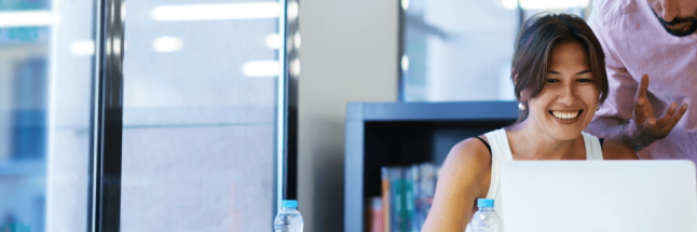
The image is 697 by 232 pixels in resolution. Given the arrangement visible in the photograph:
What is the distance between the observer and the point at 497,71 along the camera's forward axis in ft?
17.9

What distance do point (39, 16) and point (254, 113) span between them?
35.5 inches

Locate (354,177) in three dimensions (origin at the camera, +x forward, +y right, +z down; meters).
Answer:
(2.97, 0.02, 0.17)

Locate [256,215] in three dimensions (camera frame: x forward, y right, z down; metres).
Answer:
(2.96, -0.25, 0.27)

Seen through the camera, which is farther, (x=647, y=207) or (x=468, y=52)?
(x=468, y=52)

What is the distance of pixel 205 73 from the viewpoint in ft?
8.95

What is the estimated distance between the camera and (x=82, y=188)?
227 cm

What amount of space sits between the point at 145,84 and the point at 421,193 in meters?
0.93

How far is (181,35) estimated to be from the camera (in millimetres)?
2608

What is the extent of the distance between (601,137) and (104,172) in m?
1.16

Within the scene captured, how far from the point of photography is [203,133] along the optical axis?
2.73 metres

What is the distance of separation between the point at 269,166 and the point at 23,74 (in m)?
1.02

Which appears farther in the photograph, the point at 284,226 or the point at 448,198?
the point at 284,226

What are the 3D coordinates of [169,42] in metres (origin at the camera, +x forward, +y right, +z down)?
(2.56, -0.42, -0.18)

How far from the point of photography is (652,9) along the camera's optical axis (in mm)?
2261

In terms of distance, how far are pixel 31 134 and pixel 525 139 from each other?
3.38 feet

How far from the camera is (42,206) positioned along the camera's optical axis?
2.14m

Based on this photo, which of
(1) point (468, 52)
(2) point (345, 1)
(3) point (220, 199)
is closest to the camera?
(3) point (220, 199)

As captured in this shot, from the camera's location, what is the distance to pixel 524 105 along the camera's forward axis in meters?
2.40

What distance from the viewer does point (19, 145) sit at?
2.06 meters

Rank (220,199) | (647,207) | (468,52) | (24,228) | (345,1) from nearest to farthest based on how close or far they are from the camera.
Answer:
(647,207) → (24,228) → (220,199) → (345,1) → (468,52)

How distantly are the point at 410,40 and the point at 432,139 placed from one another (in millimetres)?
812

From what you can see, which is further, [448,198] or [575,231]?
[448,198]
